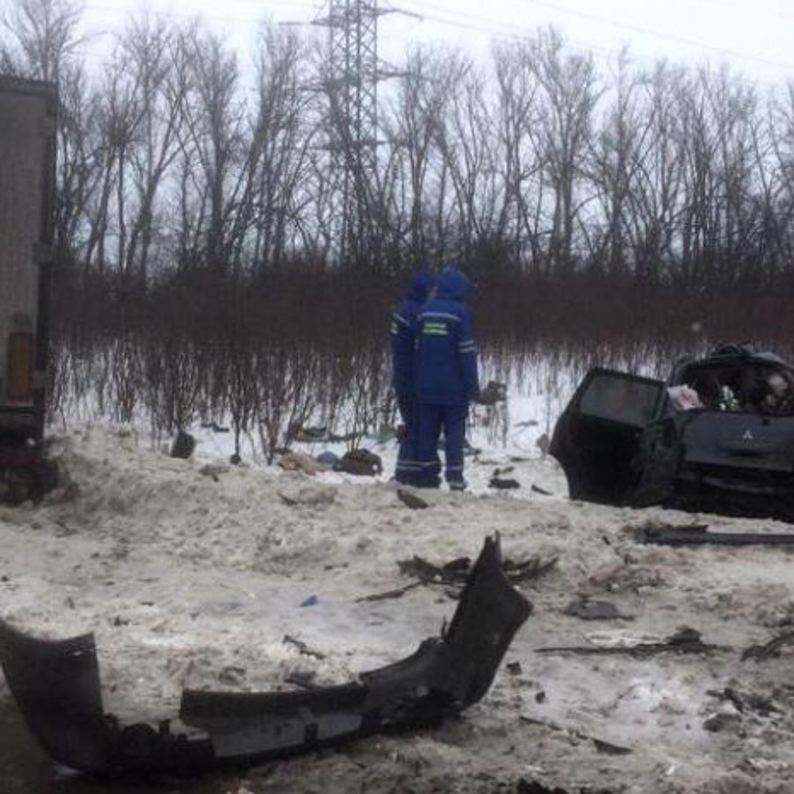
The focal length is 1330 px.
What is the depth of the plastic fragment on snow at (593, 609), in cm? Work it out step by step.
Edge pixels: (565, 606), (632, 616)
Actual size ~ 35.3 cm
Size in the image = sqrt((632 - 565)**2 + (616 - 606)**2) = 68 px
Distance from the camera = focal length * actual size / size in the image = 1330 * 35.3 / 68 = 690.4 cm
